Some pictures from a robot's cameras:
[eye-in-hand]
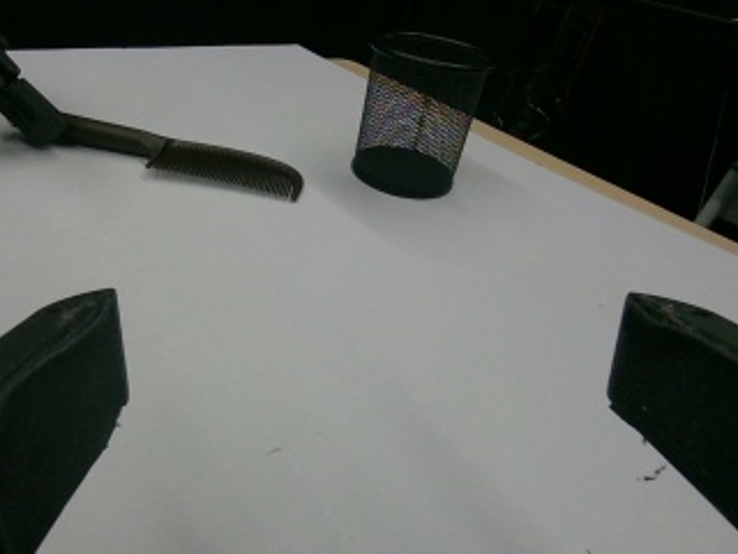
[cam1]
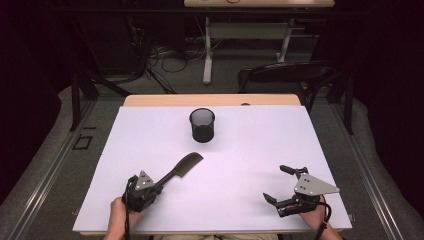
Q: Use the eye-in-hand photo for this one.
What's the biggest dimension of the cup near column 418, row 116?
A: Approximately 4.8 inches.
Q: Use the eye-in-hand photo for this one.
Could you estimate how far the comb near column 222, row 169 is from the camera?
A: Approximately 14.1 inches.
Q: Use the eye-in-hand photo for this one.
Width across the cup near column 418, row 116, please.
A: Approximately 3.0 inches.
